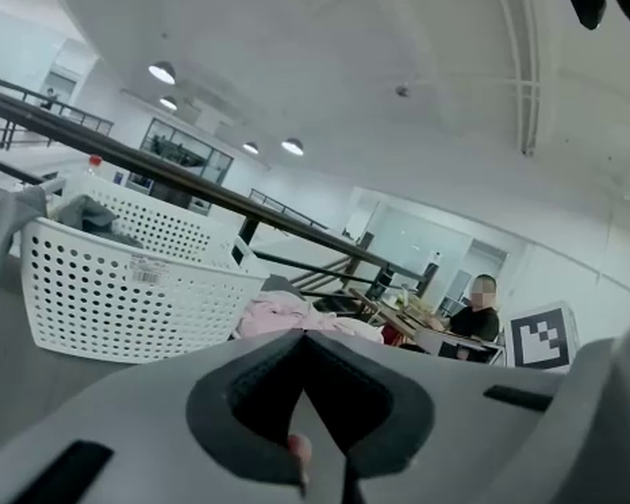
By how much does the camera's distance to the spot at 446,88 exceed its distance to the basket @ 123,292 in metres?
1.96 meters
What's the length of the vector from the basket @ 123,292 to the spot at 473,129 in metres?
4.28 meters
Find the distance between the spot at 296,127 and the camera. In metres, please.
4.97 meters
